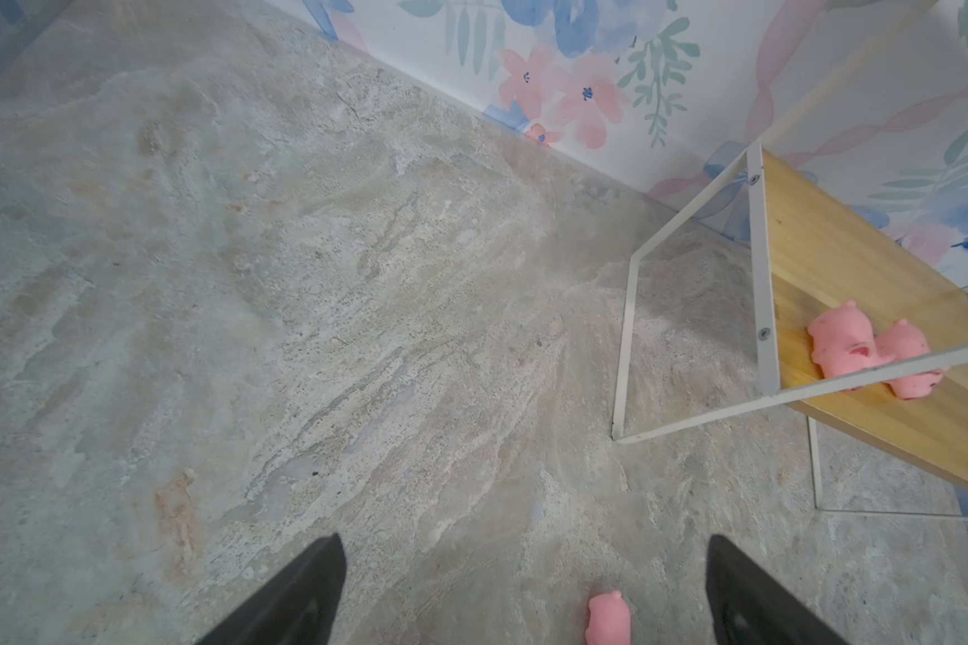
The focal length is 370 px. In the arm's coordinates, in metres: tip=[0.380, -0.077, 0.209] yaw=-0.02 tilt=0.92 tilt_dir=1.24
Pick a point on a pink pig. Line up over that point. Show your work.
Pink pig: at (609, 612)
Where the gripper would land: (411, 527)
Error right in the image ~ 0.157 m
Error up in the image ~ -0.060 m
Image right, in the arm's axes = (cos(yaw), sin(yaw)) = (cos(-0.02), sin(-0.02)) = (1.000, -0.020)
Image up, in the arm's axes = (-sin(yaw), cos(yaw)) = (0.020, 1.000)
Move = error right * image right + error up * image up = 0.157 * (1.000, -0.020) + (-0.060) * (0.020, 1.000) = (0.156, -0.063) m
Target = tip + move = (0.380, -0.077) + (0.156, -0.063) = (0.536, -0.140) m
Distance to move = sqrt(0.156**2 + (-0.063)**2) = 0.168 m
Lined up to begin with (within 0.02 m)? 0.168 >= 0.02, so no
